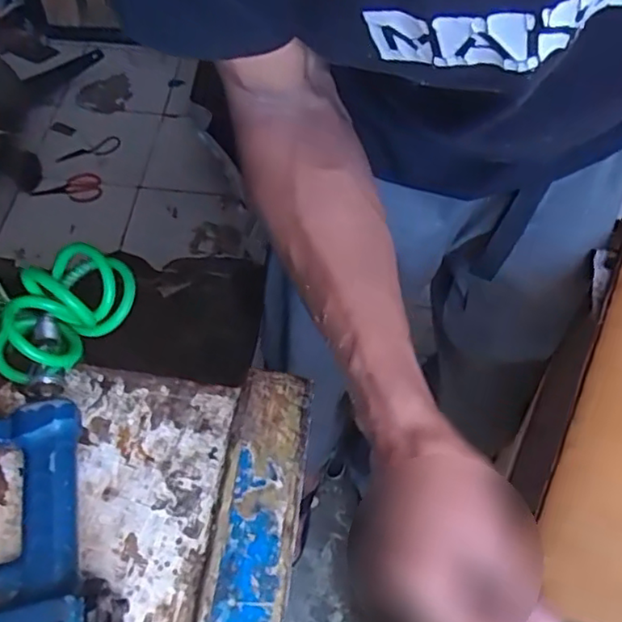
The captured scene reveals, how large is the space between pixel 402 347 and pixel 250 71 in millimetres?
178

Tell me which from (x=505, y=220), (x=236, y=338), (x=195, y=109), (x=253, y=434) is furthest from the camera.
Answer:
(x=195, y=109)

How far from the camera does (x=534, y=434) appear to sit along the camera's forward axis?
2.018ft

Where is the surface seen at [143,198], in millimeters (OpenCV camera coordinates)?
(-424, -282, 1561)

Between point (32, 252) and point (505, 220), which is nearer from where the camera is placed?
point (505, 220)

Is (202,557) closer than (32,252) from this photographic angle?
Yes

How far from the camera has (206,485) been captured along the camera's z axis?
1.335ft

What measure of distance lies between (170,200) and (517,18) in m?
1.389

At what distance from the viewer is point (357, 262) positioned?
0.380 metres

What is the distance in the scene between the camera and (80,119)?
1735 mm

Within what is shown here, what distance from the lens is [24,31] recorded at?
1977mm

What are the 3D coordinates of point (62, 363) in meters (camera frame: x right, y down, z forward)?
(-0.173, 0.036, 0.421)

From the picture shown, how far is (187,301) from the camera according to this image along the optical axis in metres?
1.382

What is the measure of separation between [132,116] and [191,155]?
24.5 centimetres

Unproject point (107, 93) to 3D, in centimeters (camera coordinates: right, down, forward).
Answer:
(-58.5, -62.1, 179.2)

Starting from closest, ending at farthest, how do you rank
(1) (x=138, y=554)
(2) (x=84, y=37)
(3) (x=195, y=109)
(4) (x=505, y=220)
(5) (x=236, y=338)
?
(1) (x=138, y=554) < (4) (x=505, y=220) < (5) (x=236, y=338) < (3) (x=195, y=109) < (2) (x=84, y=37)

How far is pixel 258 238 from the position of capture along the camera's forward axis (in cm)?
144.2

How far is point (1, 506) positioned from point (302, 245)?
257mm

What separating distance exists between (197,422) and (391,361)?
15.6cm

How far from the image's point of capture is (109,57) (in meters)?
1.811

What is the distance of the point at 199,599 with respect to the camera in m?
0.363

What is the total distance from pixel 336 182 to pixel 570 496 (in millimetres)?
277

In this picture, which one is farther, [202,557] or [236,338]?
[236,338]
